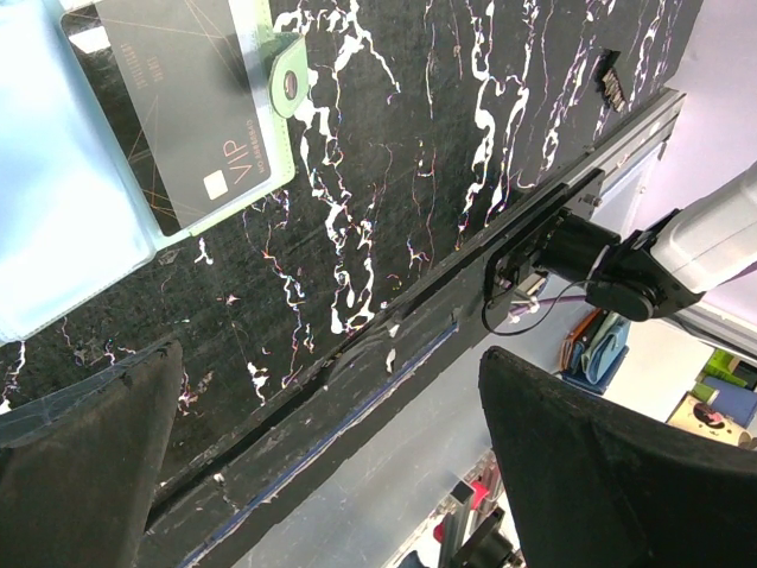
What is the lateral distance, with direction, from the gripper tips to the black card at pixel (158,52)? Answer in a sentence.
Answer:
Centering the tool tip on the black card at pixel (158,52) calls for a sideways translation of 5.5 cm left.
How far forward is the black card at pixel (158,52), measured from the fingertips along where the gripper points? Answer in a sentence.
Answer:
Looking down the gripper's axis, the fingertips are behind the black card at pixel (158,52) by 8.3 cm.
